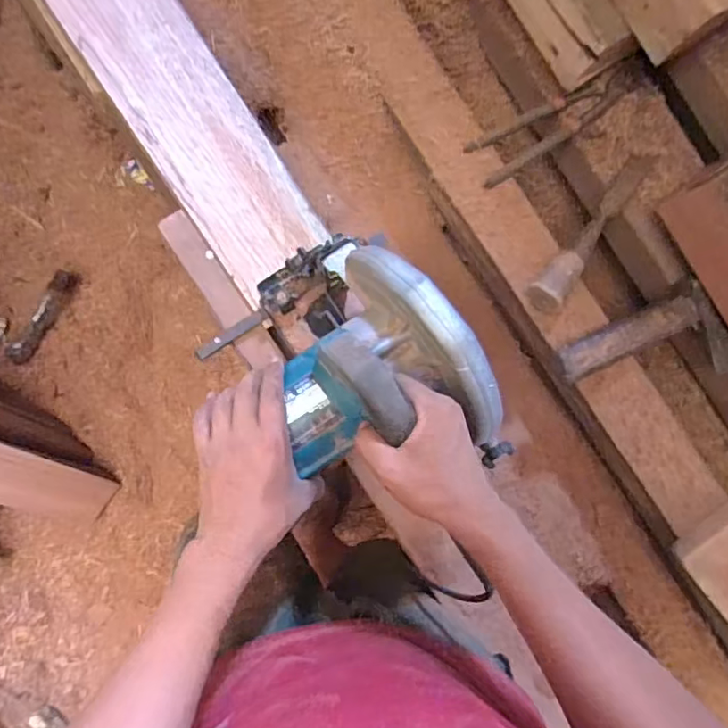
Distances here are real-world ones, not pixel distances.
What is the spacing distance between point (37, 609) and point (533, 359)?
1.233m

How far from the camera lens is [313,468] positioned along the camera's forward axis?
48.6 cm

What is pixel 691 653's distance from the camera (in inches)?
29.39

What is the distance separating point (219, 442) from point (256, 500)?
59 mm

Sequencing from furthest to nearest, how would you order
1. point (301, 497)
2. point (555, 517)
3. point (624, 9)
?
1. point (555, 517)
2. point (624, 9)
3. point (301, 497)

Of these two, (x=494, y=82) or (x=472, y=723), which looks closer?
(x=472, y=723)

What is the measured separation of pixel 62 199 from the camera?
130.4 centimetres

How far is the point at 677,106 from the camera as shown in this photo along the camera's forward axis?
2.186ft

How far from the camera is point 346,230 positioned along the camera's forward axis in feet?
2.435

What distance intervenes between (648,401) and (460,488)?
36.1 centimetres

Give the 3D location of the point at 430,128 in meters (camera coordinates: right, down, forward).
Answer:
(0.075, -0.264, 0.644)

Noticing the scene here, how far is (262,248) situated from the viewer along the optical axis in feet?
1.950

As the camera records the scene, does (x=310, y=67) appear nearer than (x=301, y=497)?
No

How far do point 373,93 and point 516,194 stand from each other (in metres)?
0.203

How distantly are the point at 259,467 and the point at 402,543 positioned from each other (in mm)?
288

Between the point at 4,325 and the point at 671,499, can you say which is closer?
the point at 671,499

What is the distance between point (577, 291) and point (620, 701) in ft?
1.425

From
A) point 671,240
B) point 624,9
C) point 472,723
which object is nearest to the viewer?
point 472,723

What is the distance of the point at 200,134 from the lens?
0.599 metres

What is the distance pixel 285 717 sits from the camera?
339 mm

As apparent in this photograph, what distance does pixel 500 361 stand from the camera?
743 millimetres

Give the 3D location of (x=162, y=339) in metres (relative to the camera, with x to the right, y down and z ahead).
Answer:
(-0.475, -0.058, 1.355)

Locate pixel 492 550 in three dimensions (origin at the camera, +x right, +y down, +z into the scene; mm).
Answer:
(88, 128, 393)
